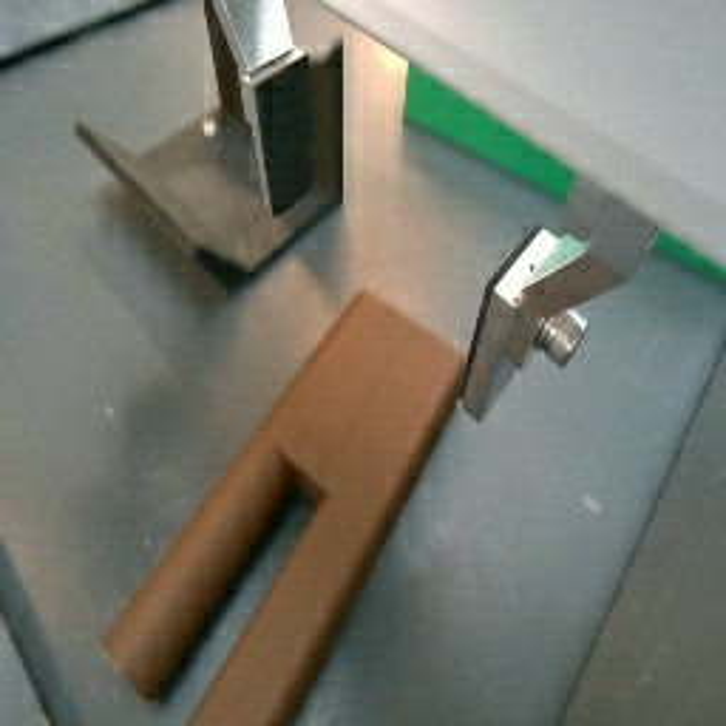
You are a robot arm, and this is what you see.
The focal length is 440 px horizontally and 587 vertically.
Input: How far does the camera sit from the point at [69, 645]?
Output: 0.162 m
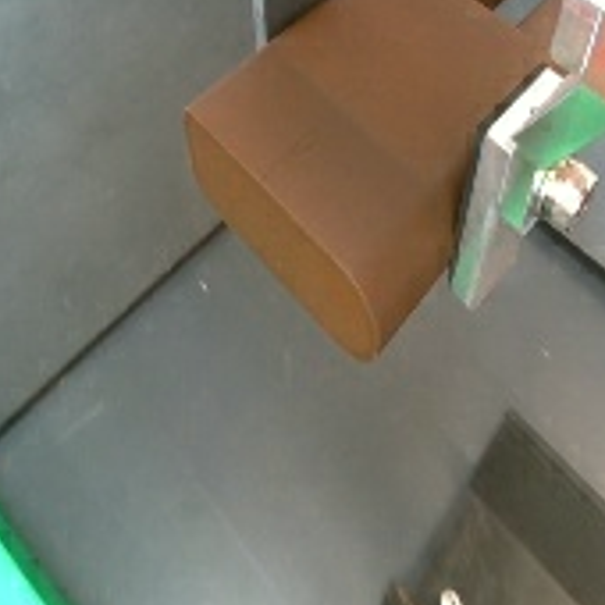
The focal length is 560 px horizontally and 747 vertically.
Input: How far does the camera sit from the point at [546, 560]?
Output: 0.281 m
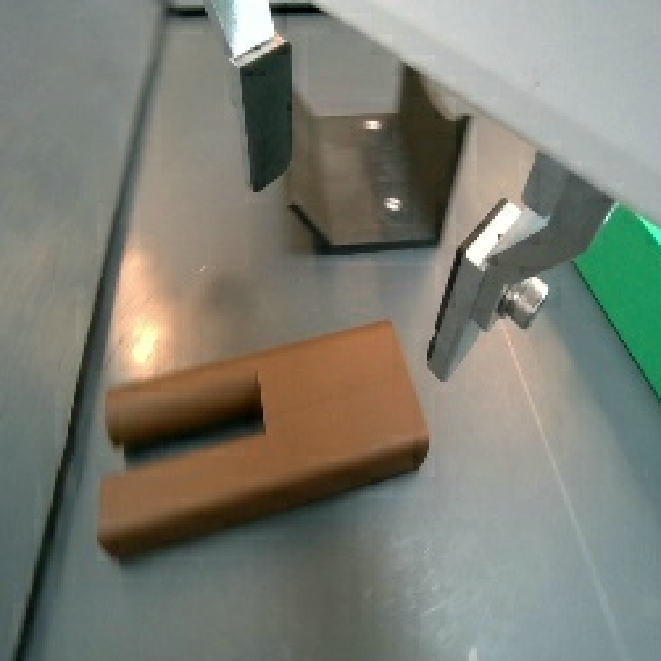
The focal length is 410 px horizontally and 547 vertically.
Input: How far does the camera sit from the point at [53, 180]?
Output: 0.254 m
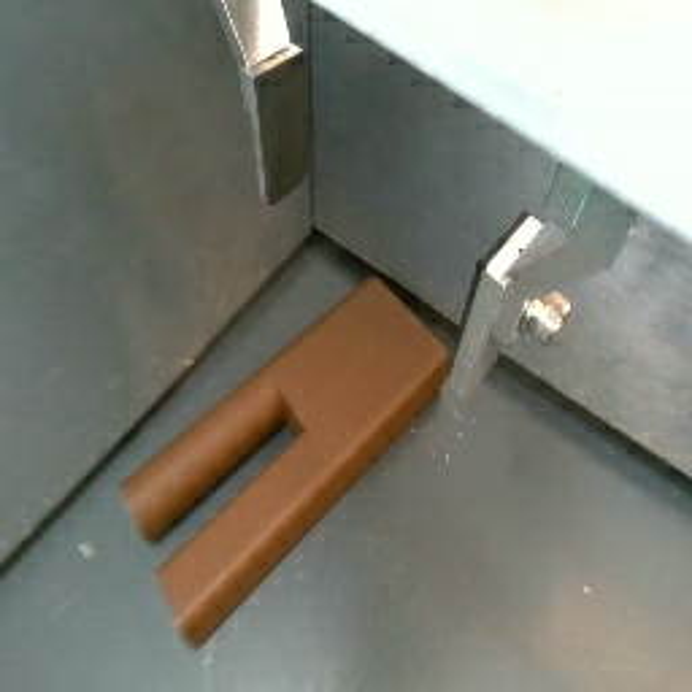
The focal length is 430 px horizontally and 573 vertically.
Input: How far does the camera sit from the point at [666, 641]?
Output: 0.172 m
